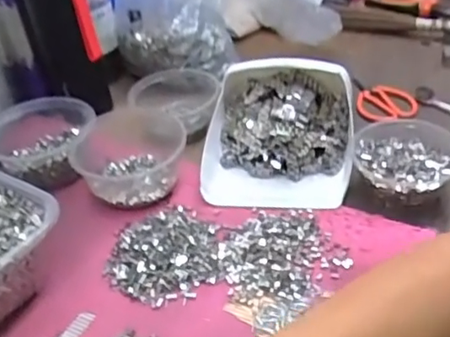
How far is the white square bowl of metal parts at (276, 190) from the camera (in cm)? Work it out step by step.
Endpoints: (206, 133), (354, 132)
Actual span ≈ 15.7 cm
Apparent span = sqrt((354 - 206)^2 + (133 - 132)^2) = 148 px
Focal length ≈ 580 px
Distance from the camera = focal length * actual span / apparent span = 580 * 15.7 / 148 = 61.5 cm
